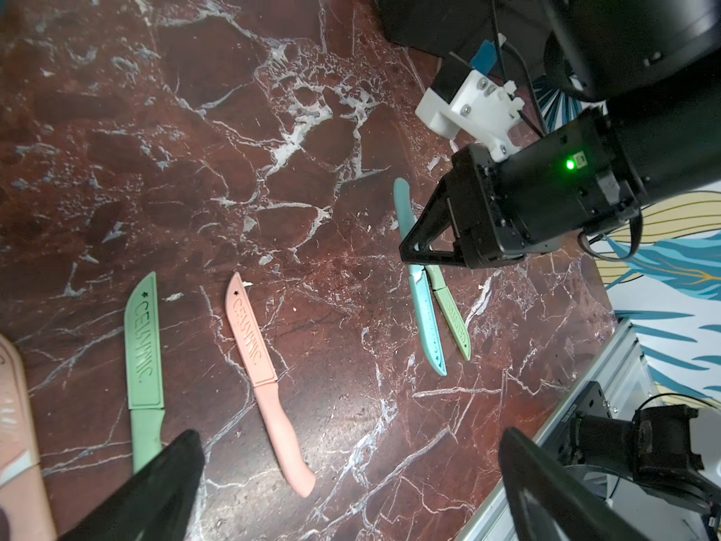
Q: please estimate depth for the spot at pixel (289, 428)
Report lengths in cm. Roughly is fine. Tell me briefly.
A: Estimated at 24 cm.
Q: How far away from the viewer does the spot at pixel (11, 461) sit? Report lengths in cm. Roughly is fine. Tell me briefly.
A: 16 cm, roughly.
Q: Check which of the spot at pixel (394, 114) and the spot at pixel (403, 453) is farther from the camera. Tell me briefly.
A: The spot at pixel (394, 114) is farther.
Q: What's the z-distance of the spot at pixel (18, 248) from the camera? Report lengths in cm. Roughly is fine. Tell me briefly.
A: About 18 cm.
